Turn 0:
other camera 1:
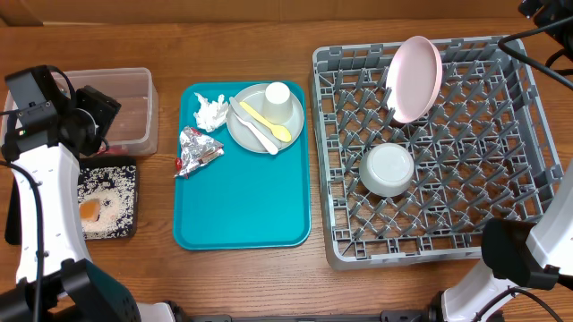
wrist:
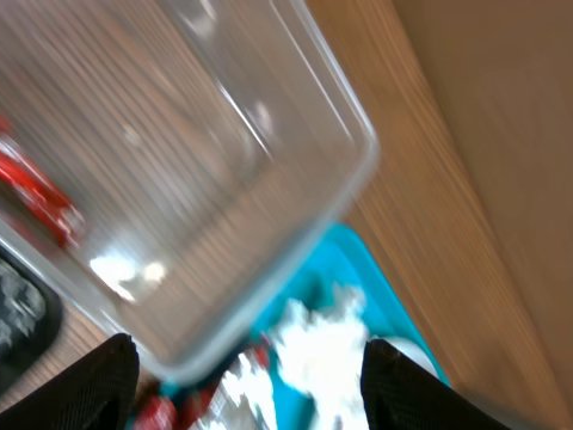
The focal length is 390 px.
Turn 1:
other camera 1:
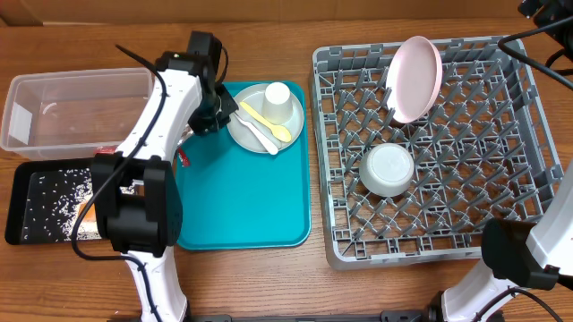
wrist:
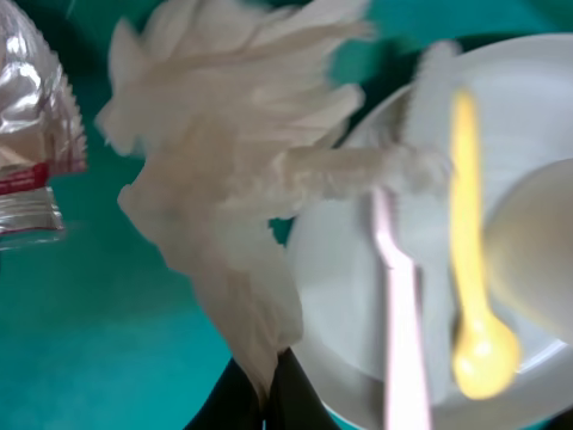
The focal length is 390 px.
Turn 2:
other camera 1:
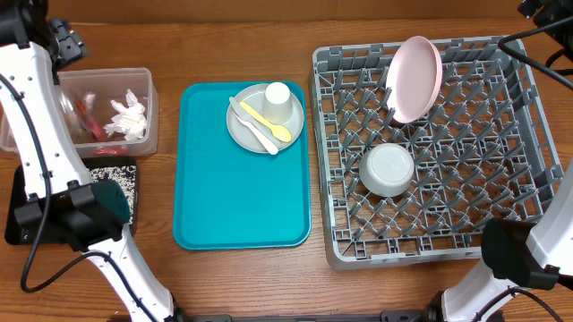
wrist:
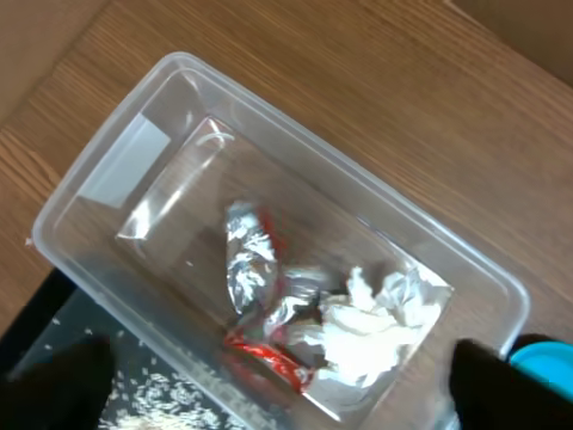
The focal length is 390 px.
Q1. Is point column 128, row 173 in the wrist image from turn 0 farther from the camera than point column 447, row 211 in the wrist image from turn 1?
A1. Yes.

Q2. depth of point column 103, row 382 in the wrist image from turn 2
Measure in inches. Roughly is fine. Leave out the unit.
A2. 4

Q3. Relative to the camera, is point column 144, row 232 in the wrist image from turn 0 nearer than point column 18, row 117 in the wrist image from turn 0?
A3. No.

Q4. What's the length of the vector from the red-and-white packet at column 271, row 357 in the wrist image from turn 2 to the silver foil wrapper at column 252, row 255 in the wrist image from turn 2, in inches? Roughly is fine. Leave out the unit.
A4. 4

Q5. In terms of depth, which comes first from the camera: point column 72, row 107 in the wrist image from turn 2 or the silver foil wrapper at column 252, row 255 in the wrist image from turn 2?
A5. silver foil wrapper at column 252, row 255 in the wrist image from turn 2

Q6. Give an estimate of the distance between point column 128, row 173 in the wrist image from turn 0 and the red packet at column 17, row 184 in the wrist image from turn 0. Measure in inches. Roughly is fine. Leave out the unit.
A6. 3

